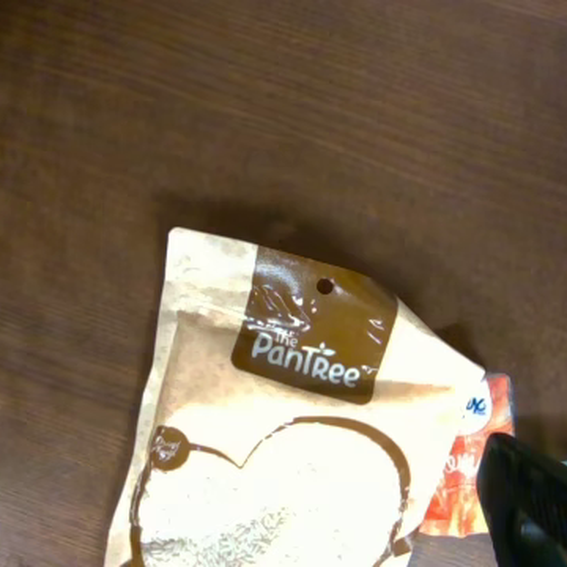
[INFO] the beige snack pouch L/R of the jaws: right
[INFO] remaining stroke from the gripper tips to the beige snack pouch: 0.128 m
